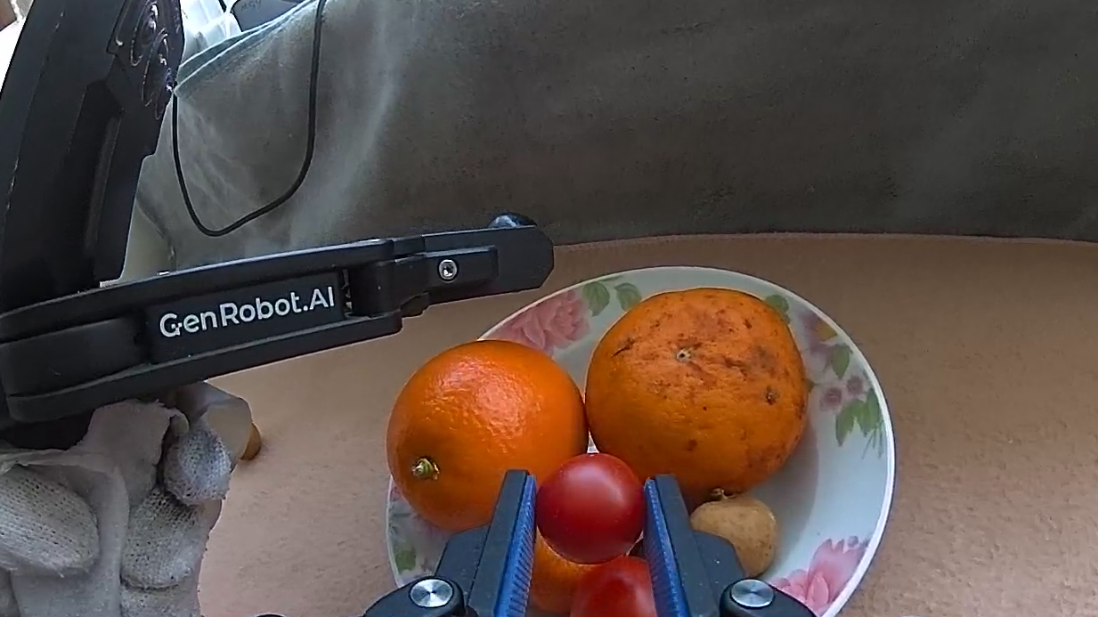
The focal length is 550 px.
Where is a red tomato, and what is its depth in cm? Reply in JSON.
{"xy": [591, 497], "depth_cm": 11.2}
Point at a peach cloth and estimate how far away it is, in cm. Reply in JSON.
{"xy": [1052, 340], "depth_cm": 17.4}
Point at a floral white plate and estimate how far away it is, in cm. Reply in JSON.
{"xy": [829, 509], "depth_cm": 15.3}
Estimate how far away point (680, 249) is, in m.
0.273
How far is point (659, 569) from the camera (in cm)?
9.3
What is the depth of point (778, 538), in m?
0.159
